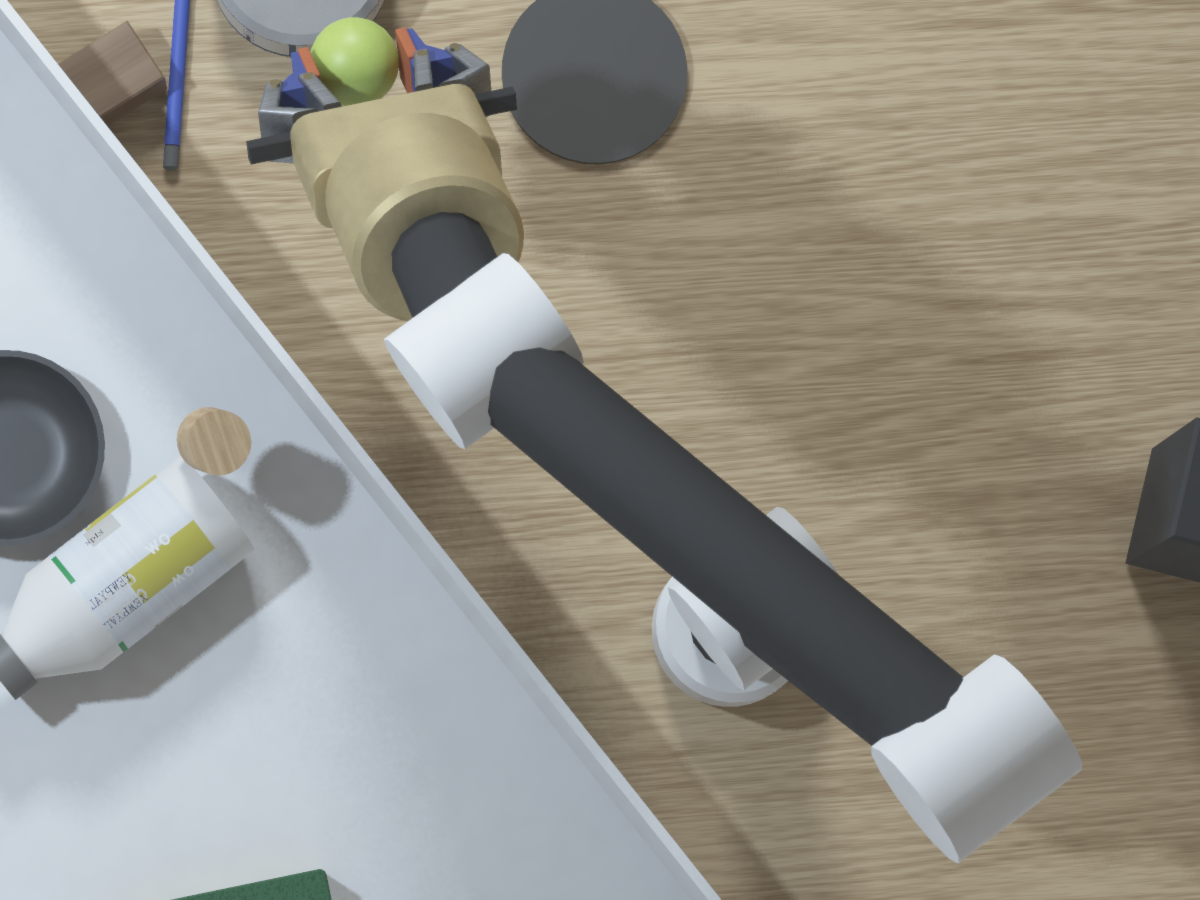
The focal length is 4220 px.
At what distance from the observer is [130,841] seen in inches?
76.98

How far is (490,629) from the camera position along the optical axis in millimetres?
1920

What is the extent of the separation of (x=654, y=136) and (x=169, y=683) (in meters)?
0.35

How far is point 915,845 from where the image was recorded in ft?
6.50

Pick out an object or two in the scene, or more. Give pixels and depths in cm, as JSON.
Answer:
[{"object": "block", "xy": [115, 73], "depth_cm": 198.0}, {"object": "ball", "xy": [356, 60], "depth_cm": 185.6}]

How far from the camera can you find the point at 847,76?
2029mm

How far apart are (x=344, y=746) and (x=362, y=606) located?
0.217 feet

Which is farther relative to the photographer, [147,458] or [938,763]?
[147,458]

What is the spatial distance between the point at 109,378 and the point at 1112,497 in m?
0.48

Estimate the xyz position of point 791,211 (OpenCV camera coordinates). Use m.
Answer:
(0.091, -0.114, 2.018)

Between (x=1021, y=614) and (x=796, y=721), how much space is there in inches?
4.68

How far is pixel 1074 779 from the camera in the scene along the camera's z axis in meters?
1.99

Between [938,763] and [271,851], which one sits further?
[271,851]

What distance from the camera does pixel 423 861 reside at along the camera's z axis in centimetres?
196.3

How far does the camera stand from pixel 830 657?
1624 millimetres

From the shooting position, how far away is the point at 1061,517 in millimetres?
2006

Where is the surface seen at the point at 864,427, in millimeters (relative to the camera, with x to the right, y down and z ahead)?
(126, -11, 2006)
